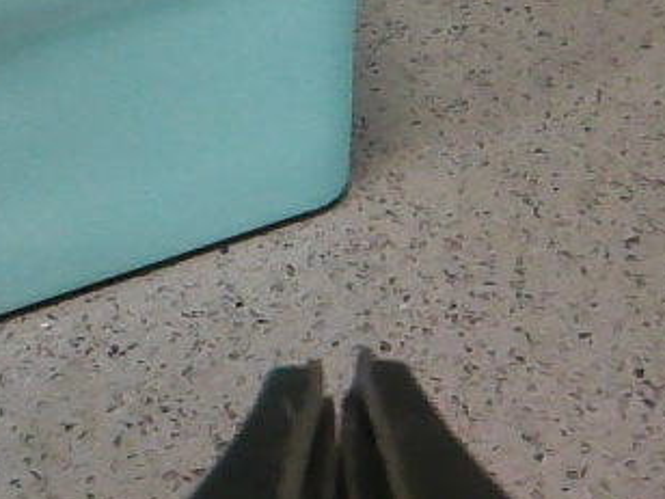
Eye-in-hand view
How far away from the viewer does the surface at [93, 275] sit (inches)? It's roughly 11.0 inches from the lens.
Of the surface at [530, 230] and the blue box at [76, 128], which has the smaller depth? That would be the blue box at [76, 128].
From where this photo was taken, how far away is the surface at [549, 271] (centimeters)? The surface at [549, 271] sits about 27.8 centimeters away.
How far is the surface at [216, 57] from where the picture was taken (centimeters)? It's 23.7 centimeters away.
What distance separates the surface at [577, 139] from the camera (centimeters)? Approximately 30.9 centimeters.
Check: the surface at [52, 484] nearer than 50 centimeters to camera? yes
